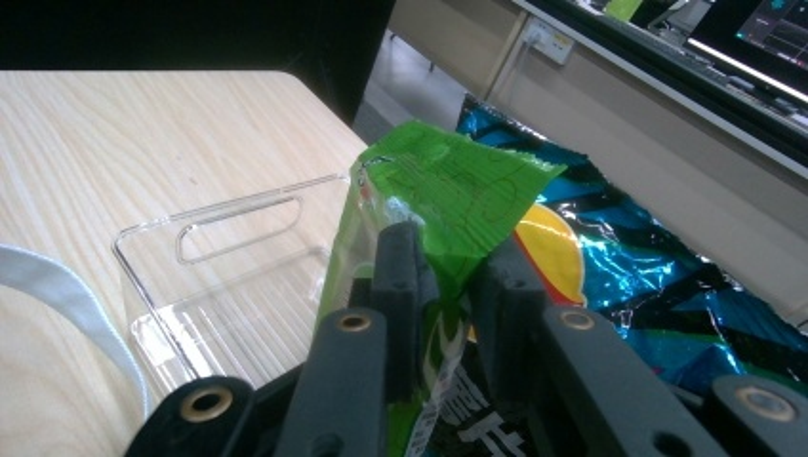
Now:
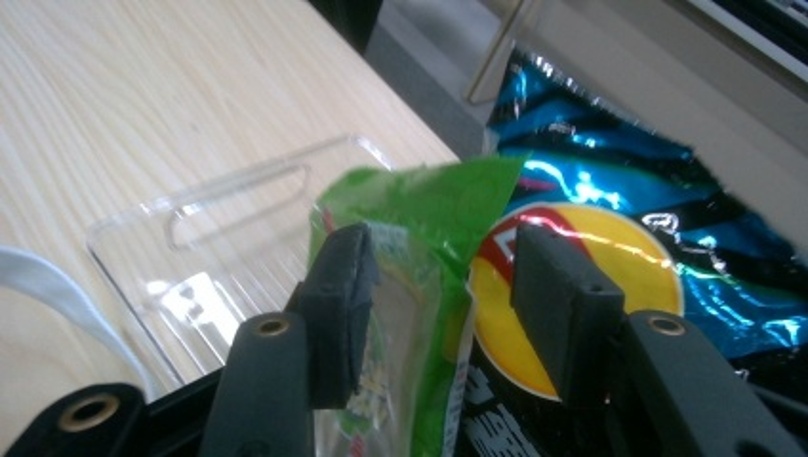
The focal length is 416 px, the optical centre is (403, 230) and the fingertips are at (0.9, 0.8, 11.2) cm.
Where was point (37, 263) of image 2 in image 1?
[57, 269]
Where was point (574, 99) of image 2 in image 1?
[508, 130]
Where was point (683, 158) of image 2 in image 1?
[582, 163]
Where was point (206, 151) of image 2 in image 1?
[201, 199]
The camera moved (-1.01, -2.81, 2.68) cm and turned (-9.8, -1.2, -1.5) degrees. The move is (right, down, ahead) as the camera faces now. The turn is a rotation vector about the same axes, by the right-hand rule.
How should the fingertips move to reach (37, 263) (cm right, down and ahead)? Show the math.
Match in image 1: (57, 269)
Lens distortion: small
Corrected for the turn = (57, 269) rotated by (9.8, 1.2, 1.5) degrees = (71, 189)
Shift in y = 189 - 263 = -74 px
Pixels from centre = 189 - 230 = -41 px
Depth = (focal length * move down - pixels from centre * move ahead) / shift = (416 * (-2.81) - (-41) * 2.68) / (-74) = (-1168.96 - (-109.88)) / (-74) = -1059.08 / (-74) = 14.3 cm
Right of the camera = (x - centre x) * depth / focal length = (37 - 403) * 14.3 / 416 = -12.6 cm
Down from the camera = (y - centre y) * depth / focal length = (263 - 230) * 14.3 / 416 = 1.1 cm
Offset = (right, down, depth) - fingertips = (-12.6, 1.1, 14.3) - (0.9, 0.8, 11.2) = (-13.5, 0.3, 3.1) cm
Between the fingers? no
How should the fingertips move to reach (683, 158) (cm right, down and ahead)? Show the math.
Match in image 1: (582, 163)
Lens distortion: small
Corrected for the turn = (582, 163) rotated by (9.8, 1.2, 1.5) degrees = (603, 91)
Shift in x = 603 - 683 = -80 px
Pixels from centre = 603 - 403 = 200 px
Depth = (focal length * move right - pixels from centre * move ahead) / shift = (416 * (-1.01) - 200 * 2.68) / (-80) = (-420.16 - 536) / (-80) = -956.16 / (-80) = 12.0 cm
Right of the camera = (x - centre x) * depth / focal length = (683 - 403) * 12.0 / 416 = 8.1 cm
Down from the camera = (y - centre y) * depth / focal length = (158 - 230) * 12.0 / 416 = -2.1 cm
Offset = (right, down, depth) - fingertips = (8.1, -2.1, 12.0) - (0.9, 0.8, 11.2) = (7.2, -2.9, 0.8) cm
Between the fingers? no
